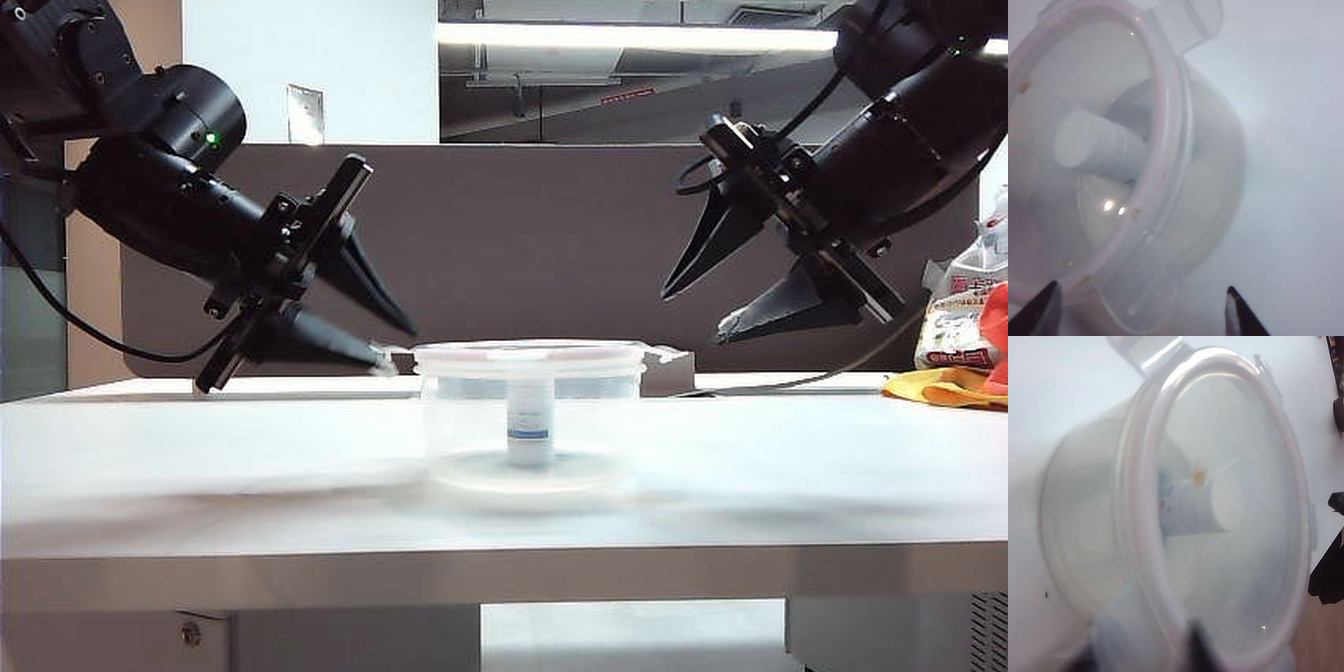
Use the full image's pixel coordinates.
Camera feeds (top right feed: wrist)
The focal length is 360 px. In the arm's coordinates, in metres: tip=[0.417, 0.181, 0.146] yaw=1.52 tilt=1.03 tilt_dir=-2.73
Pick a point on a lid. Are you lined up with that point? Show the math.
Lid: at (1169, 108)
Spot straight below the gripper: (1290, 279)
Error right in the image ≈ -0.010 m
Error up in the image ≈ 0.063 m
Image right, in the arm's axes = (cos(yaw), sin(yaw)) = (cos(1.52), sin(1.52)) = (0.051, 0.999)
Image up, in the arm's axes = (-sin(yaw), cos(yaw)) = (-0.999, 0.051)
Move = error right × image right + error up × image up = -0.010 × (0.051, 0.999) + 0.063 × (-0.999, 0.051) = (-0.063, -0.007) m
Goal = tip + move = (0.417, 0.181) + (-0.063, -0.007) = (0.354, 0.174) m
Distance to move = √((-0.063)² + (-0.007)²) = 0.063 m
Lined up (within 0.02 m)? 0.063 ≥ 0.02, so no
